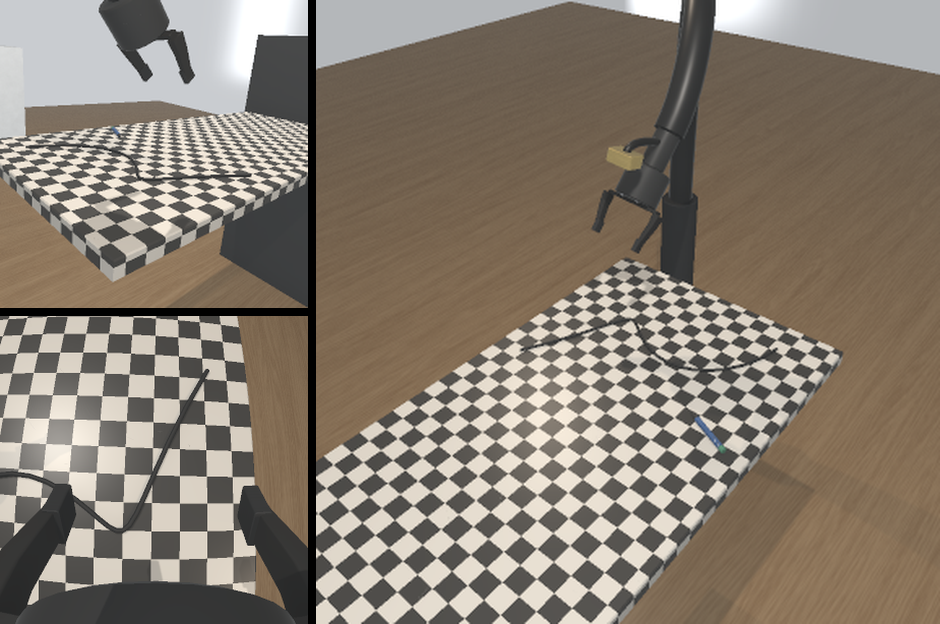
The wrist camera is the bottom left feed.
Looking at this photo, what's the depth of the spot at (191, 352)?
About 36.4 cm
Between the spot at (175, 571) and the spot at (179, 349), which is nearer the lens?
The spot at (175, 571)
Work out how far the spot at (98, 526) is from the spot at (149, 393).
About 17.0 cm
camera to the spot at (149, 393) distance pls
About 34.9 cm
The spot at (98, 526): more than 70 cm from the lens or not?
No
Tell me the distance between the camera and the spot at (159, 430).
About 34.1 cm
